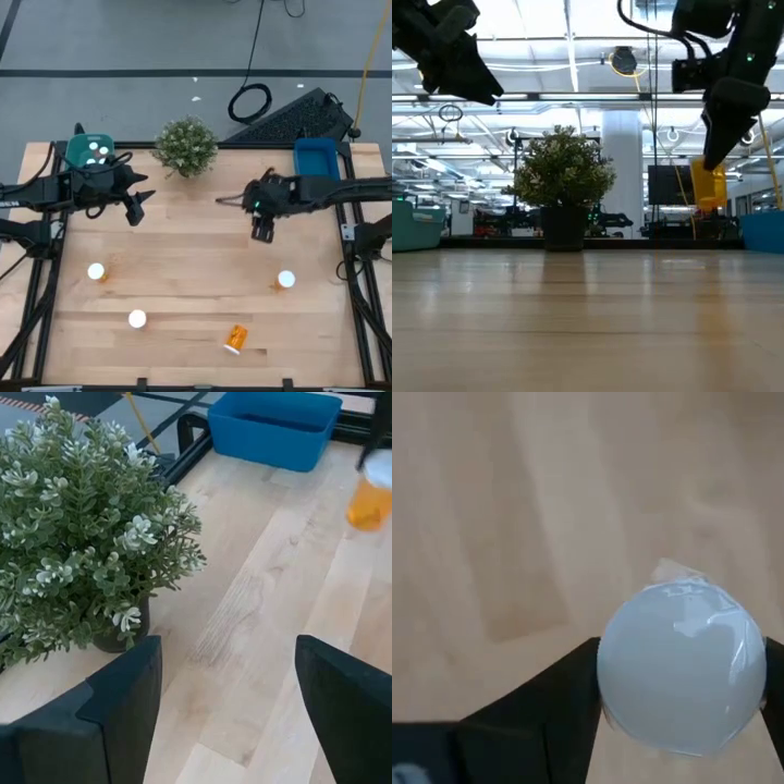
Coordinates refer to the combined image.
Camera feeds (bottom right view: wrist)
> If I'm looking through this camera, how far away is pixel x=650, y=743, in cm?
9.0
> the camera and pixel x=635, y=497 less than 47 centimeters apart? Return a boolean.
true
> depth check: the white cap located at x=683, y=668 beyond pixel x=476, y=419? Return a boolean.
false
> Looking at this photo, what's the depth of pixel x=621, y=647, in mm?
92
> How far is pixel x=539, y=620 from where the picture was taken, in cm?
21.8
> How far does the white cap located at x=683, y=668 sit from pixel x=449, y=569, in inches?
6.6
